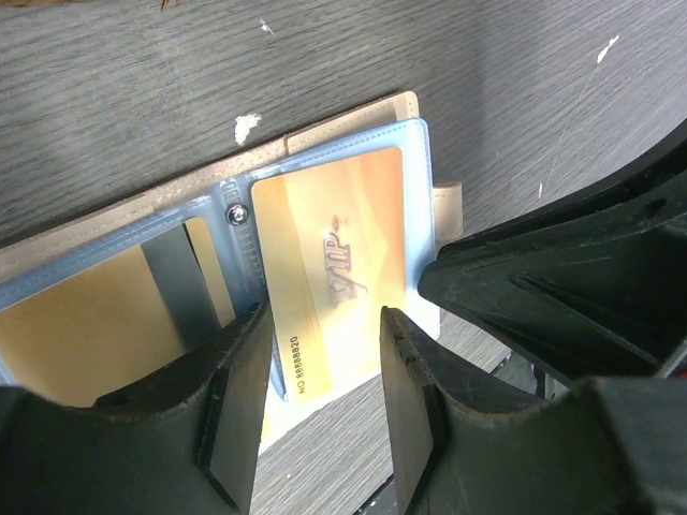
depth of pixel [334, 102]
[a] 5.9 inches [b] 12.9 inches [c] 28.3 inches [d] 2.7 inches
a
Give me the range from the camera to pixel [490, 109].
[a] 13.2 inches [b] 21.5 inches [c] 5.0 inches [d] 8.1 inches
d
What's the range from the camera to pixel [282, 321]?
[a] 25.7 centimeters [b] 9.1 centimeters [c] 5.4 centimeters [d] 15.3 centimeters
d
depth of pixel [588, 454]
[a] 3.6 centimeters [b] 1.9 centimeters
a
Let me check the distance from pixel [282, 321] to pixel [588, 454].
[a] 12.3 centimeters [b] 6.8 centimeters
a
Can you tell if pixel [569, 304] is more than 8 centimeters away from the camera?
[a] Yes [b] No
a
